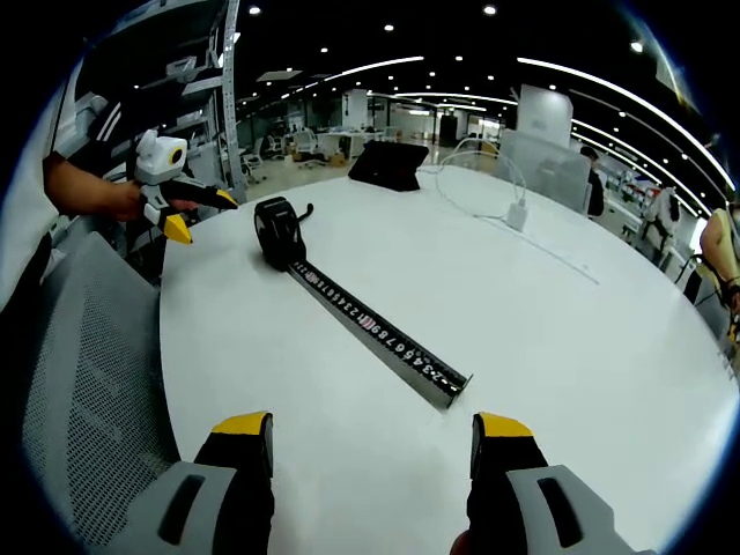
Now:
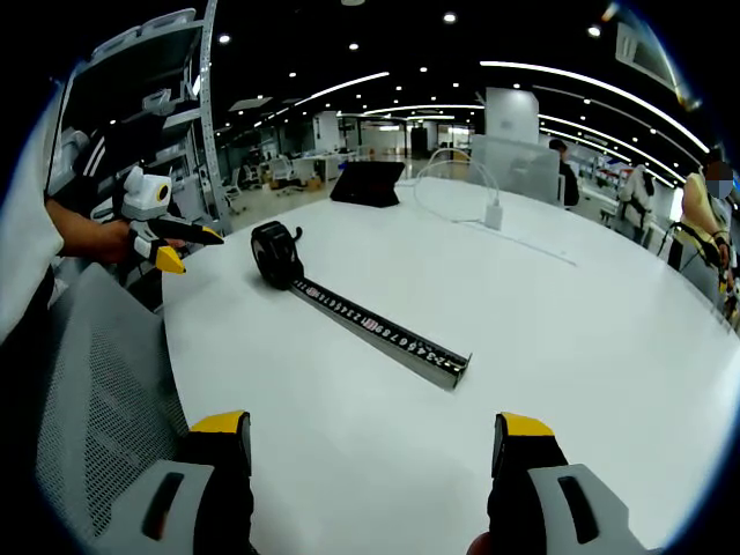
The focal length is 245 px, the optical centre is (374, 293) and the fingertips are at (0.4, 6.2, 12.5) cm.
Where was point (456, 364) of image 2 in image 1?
[453, 383]
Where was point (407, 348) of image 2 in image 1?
[403, 356]
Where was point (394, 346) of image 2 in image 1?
[389, 351]
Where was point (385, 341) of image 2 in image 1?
[380, 344]
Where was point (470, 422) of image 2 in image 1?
[458, 449]
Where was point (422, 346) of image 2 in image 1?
[420, 356]
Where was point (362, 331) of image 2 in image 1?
[357, 329]
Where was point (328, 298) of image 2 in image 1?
[327, 287]
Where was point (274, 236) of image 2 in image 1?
[276, 213]
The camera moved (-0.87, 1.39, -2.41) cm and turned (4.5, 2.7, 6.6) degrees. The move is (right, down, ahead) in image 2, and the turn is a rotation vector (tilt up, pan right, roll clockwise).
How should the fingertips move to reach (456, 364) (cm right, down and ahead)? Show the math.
Match in image 1: (453, 383)
Lens distortion: small
Without the rotation = (453, 383) rotated by (-4.5, -2.7, -6.6) degrees = (454, 395)
Shift in y = 395 - 364 = 31 px
Pixels from centre = 395 - 293 = 102 px
Depth = (focal length * move down - pixels from centre * move ahead) / shift = (245 * 1.39 - 102 * (-2.41)) / 31 = (340.55 - (-245.82)) / 31 = 586.37 / 31 = 18.9 cm
Right of the camera: about 6.8 cm
Down from the camera: about 5.9 cm
Offset = (right, down, depth) - fingertips = (6.8, 5.9, 18.9) - (0.4, 6.2, 12.5) = (6.4, -0.3, 6.4) cm
Is that point where the fingertips would close? no
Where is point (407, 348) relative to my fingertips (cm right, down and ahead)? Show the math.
Match in image 1: (403, 356)
Lens distortion: small
Without the rotation = (403, 356) rotated by (-4.5, -2.7, -6.6) degrees = (400, 373)
Shift in y = 373 - 348 = 25 px
Pixels from centre = 373 - 293 = 80 px
Depth = (focal length * move down - pixels from centre * move ahead) / shift = (245 * 1.39 - 80 * (-2.41)) / 25 = (340.55 - (-192.8)) / 25 = 533.35 / 25 = 21.3 cm
Right of the camera: about 3.0 cm
Down from the camera: about 4.9 cm
Offset = (right, down, depth) - fingertips = (3.0, 4.9, 21.3) - (0.4, 6.2, 12.5) = (2.6, -1.3, 8.8) cm
Is that point where the fingertips would close? no
